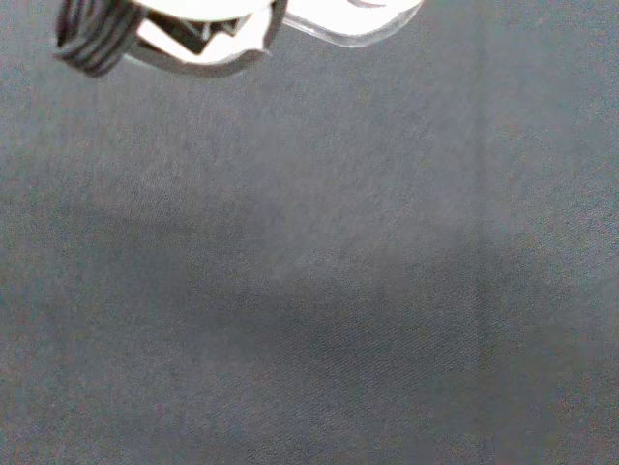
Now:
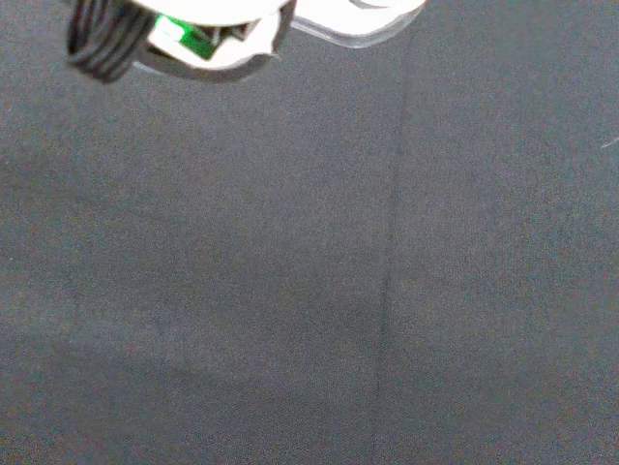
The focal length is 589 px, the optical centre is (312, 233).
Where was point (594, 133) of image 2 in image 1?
out of view
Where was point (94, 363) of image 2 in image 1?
[87, 434]
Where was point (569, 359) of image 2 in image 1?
out of view
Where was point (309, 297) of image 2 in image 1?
[378, 323]
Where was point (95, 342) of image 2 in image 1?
[88, 403]
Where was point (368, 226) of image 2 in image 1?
[449, 221]
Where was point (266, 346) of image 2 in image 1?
[323, 394]
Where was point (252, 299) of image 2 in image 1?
[300, 330]
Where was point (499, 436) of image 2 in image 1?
out of view
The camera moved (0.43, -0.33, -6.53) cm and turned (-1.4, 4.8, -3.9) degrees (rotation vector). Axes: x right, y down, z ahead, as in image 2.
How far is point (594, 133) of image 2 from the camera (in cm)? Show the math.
Same point in image 1: out of view, so can't triangulate
Depth by eye ≈ 33.9 cm
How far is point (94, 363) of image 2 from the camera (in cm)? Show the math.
Same point in image 1: (87, 434)
Lens distortion: small
Corrected for the turn = (87, 434) rotated by (1.4, -4.8, 3.9) degrees = (17, 407)
Shift in x = 17 − 94 = -77 px
Pixels from centre = 17 − 312 = -295 px
Depth = (focal length × move right − pixels from centre × move ahead) / shift = (589 × 0.43 − (-295) × (-6.53)) / (-77) = (253.27 − 1926.35) / (-77) = -1673.08 / (-77) = 21.7 cm
